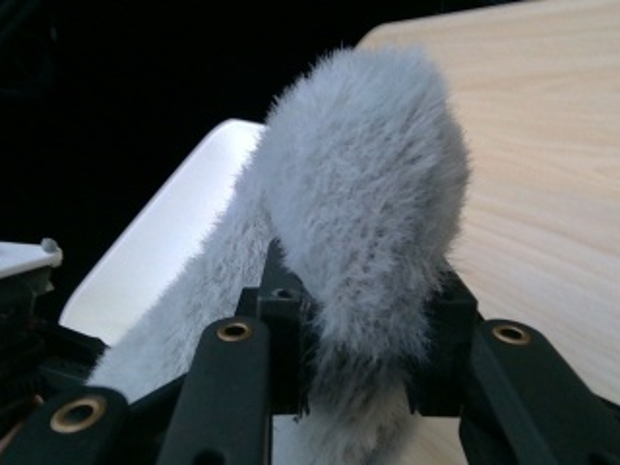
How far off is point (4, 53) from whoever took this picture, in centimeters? I'd say 83.2 centimeters.
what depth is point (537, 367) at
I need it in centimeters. Point (537, 367) sits about 6.0 centimeters away.
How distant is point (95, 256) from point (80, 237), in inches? 2.5 inches
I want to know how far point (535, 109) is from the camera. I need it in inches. Approximately 12.9 inches.
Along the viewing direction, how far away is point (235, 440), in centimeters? Approximately 4.7 centimeters.
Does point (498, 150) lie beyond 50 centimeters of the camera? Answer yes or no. no
